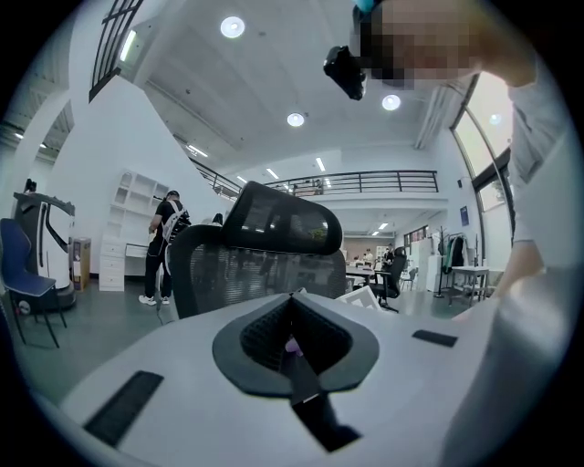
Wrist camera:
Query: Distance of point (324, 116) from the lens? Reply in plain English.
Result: Along the camera's viewing axis, point (324, 116) is 3.74 meters out.
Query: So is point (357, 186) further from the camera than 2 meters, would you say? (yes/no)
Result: Yes.
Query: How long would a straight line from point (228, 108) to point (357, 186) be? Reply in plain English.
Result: The distance separating point (228, 108) and point (357, 186) is roughly 5.04 meters.
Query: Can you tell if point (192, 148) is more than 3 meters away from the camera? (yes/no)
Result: Yes.
